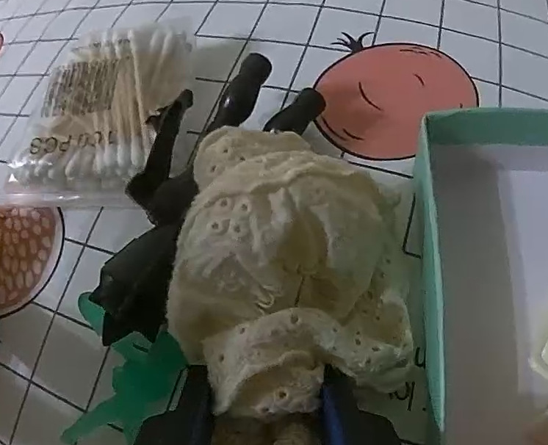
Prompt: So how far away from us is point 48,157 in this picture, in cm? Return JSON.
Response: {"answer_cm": 17}

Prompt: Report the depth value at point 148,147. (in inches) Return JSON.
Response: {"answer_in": 6}

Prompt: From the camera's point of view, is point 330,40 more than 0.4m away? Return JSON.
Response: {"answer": false}

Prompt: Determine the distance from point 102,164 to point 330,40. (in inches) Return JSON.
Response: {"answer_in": 5}

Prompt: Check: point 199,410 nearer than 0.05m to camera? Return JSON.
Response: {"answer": false}

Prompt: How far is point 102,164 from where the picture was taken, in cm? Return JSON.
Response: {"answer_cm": 16}

